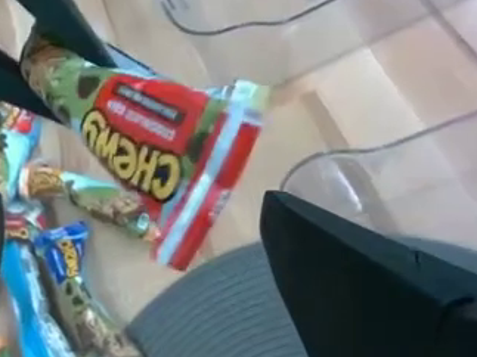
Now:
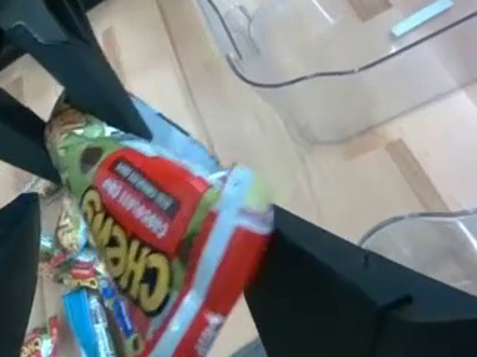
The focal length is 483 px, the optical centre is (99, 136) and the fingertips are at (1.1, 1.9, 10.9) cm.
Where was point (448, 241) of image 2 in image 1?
[351, 177]
